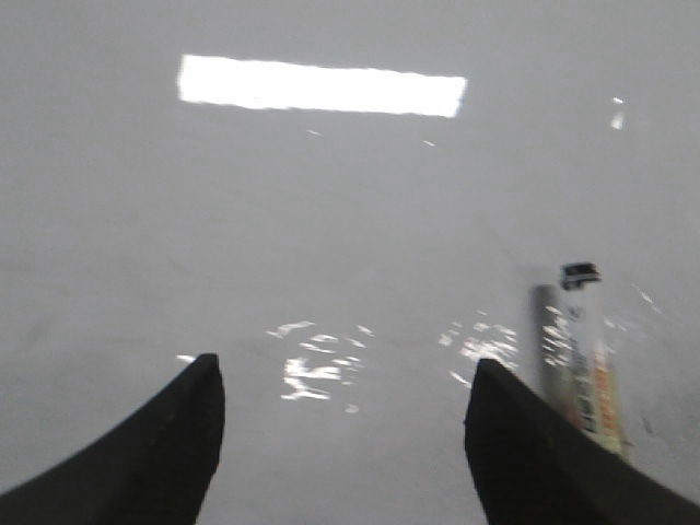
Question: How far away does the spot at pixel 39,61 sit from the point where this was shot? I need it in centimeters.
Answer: ~19.2 centimeters

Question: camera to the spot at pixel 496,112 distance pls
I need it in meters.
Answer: ~0.254 meters

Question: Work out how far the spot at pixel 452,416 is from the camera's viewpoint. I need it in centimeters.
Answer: ~21.8 centimeters

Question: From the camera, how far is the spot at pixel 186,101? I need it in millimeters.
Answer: ~207 millimeters

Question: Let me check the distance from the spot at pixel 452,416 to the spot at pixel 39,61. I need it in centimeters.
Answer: ~20.3 centimeters

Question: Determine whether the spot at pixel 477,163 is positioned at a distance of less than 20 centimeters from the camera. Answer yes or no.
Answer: no

